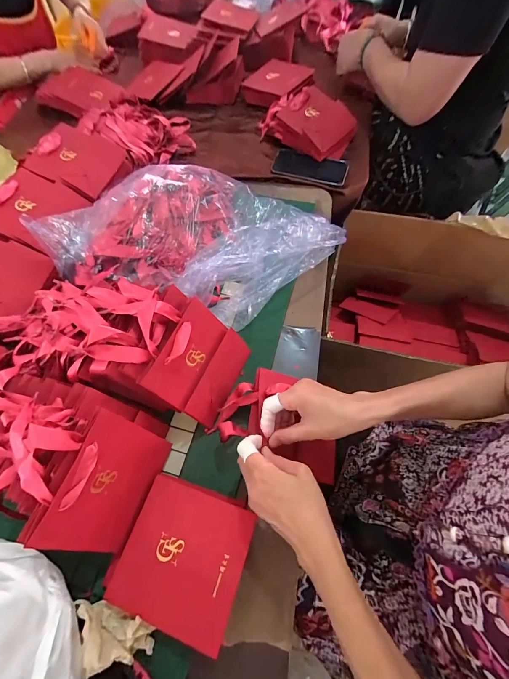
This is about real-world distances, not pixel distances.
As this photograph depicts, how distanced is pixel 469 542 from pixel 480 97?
837mm

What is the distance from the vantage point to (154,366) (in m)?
0.368

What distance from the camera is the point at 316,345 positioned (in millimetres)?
512

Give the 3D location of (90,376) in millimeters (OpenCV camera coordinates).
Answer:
(-210, 48, 378)

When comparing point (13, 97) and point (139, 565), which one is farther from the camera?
point (13, 97)

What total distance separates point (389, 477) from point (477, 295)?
28.33 inches

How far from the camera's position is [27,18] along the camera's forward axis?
828 mm

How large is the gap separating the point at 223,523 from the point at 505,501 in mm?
282

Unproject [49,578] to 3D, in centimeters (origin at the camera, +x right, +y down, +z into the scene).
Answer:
(-19.6, 22.8, 27.1)

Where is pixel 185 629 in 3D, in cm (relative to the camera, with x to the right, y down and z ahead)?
(-7.5, 31.1, 30.9)

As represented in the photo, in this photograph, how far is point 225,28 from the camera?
86.3cm

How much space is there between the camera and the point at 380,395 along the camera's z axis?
385mm

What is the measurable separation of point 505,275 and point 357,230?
0.423 m

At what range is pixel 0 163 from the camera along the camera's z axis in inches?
27.94

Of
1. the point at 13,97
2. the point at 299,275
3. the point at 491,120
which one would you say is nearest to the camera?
the point at 299,275

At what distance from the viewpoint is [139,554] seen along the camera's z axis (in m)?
0.342

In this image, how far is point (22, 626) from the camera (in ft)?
0.790

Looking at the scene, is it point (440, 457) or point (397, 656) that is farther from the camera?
point (440, 457)

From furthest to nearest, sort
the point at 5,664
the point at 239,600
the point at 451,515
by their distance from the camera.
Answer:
the point at 239,600 > the point at 451,515 > the point at 5,664

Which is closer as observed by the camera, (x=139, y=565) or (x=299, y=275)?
(x=139, y=565)

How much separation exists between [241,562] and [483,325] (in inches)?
33.50

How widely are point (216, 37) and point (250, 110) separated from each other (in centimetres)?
22.4

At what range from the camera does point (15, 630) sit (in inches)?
9.30
